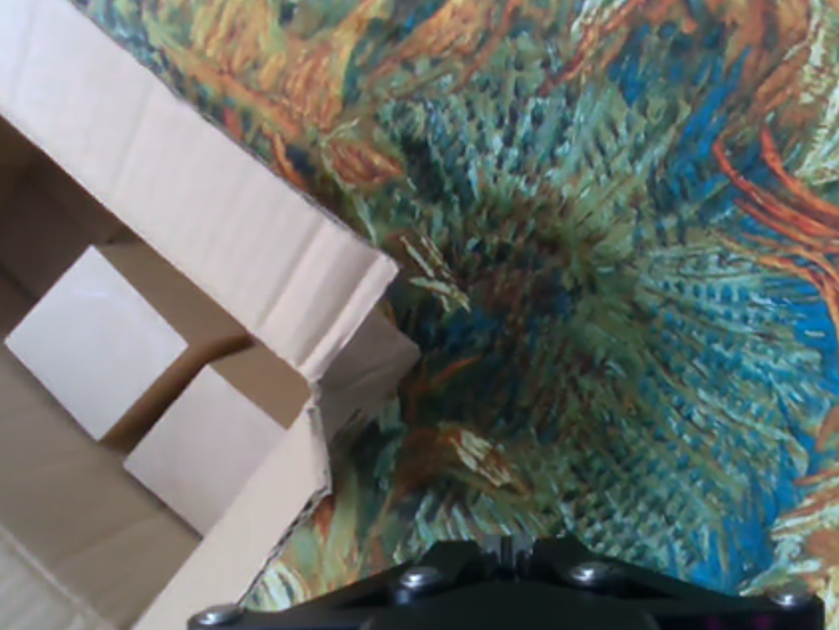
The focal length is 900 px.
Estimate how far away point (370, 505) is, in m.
0.43
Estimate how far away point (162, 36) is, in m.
0.44
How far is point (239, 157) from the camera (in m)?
0.26
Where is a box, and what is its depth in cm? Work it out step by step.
Location: (116, 338)
Opposite edges: (61, 276), (178, 392)
Span in the image = √((178 - 61)² + (392 - 276)²) = 165 px
Physical span ≈ 6.8 cm
Distance from the camera = focal length · physical span / span in the image = 900 · 6.8 / 165 = 37.1 cm
